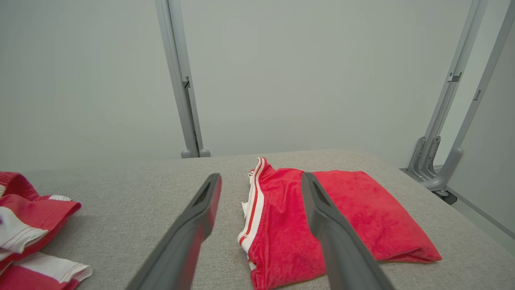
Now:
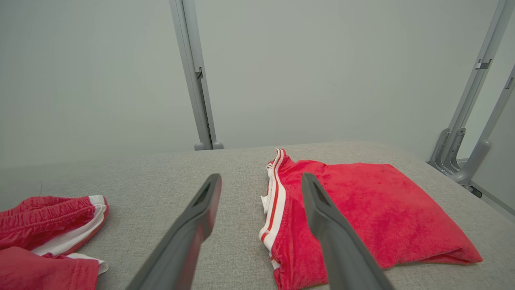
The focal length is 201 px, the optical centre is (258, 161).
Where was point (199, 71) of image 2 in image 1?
[186, 81]
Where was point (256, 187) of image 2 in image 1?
[238, 193]
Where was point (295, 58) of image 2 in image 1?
[280, 70]
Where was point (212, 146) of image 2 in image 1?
[199, 154]
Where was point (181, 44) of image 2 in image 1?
[168, 53]
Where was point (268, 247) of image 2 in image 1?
[246, 250]
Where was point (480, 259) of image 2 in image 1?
[440, 258]
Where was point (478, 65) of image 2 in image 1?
[449, 78]
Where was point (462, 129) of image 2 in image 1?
[438, 137]
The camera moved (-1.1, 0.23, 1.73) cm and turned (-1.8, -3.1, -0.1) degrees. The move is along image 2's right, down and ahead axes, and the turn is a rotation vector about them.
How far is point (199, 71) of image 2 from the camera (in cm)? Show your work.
Match in image 1: (186, 81)
Lens distortion: small
Without the rotation = (186, 81) rotated by (1.8, 3.1, 0.1) degrees = (197, 75)
Disparity in y = 75 − 71 = 4 px, too small to triangulate
Depth ≈ 70.3 cm
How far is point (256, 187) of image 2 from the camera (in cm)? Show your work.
Match in image 1: (238, 193)
Lens distortion: small
Without the rotation = (238, 193) rotated by (1.8, 3.1, 0.1) degrees = (249, 186)
Disparity in x = 249 − 256 = -7 px, too small to triangulate
Depth ≈ 29.5 cm
